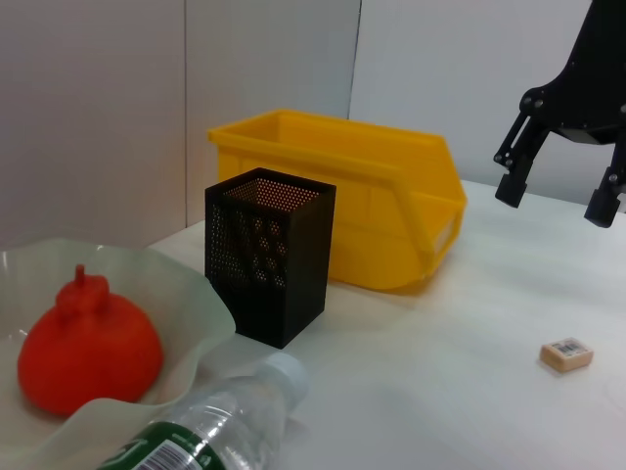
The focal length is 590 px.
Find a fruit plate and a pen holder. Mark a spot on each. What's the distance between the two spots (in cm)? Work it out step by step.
Fruit plate: at (197, 305), depth ~ 39.8 cm
Pen holder: at (269, 255), depth ~ 41.0 cm
Difference across the image ~ 5.8 cm
Depth difference = 41.0 - 39.8 = 1.2 cm
Straight-line distance = sqrt(difference across the image**2 + depth difference**2) = sqrt(5.8**2 + 1.2**2) = 5.9 cm
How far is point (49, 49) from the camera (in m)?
0.432
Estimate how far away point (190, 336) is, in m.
0.382
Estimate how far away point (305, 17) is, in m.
0.745
